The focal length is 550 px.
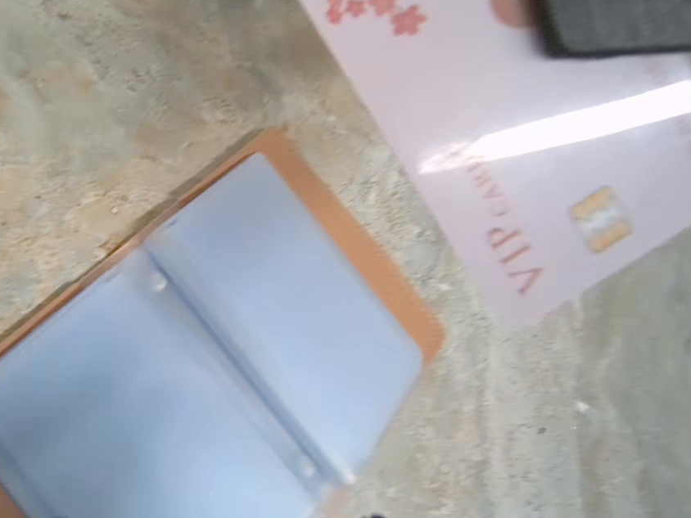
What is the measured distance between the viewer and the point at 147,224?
0.168 meters

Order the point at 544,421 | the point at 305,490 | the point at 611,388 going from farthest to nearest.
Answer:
the point at 611,388, the point at 544,421, the point at 305,490

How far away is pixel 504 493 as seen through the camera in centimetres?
22.4

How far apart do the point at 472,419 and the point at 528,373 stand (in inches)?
1.59

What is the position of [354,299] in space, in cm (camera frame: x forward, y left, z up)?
(20.3, -0.1, -1.3)

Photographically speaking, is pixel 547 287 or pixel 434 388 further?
pixel 434 388

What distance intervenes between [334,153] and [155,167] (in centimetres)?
7.9

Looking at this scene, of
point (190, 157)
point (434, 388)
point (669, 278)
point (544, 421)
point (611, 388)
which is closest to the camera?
point (190, 157)

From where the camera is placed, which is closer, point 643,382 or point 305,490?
point 305,490

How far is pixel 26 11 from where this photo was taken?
16.5 centimetres

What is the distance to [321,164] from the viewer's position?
0.728 feet

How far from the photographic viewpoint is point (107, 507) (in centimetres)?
13.5

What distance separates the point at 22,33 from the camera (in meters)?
0.162

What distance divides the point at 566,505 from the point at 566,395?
0.042 metres

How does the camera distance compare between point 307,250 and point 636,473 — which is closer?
point 307,250

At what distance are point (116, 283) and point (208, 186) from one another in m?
0.046

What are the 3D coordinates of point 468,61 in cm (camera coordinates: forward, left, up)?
(12.5, -2.5, 4.0)

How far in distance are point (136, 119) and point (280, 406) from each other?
0.102 metres

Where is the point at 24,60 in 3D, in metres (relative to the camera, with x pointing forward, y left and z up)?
(0.160, 0.106, 0.062)

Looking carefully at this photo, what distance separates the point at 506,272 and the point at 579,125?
1.33 inches

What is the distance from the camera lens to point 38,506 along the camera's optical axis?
126 mm

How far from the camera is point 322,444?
17.5cm

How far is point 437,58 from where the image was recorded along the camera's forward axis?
12.4 centimetres
